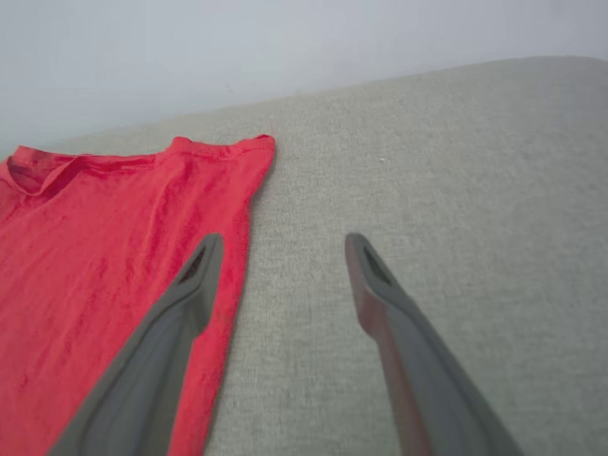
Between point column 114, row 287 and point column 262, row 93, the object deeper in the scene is point column 262, row 93.
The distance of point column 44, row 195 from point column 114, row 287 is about 0.15 meters.
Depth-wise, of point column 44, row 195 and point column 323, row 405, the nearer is point column 323, row 405.
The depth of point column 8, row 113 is 0.48 meters.
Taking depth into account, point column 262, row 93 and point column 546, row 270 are 0.43 meters apart.
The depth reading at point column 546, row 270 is 0.18 meters.
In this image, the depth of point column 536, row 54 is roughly 0.45 meters.
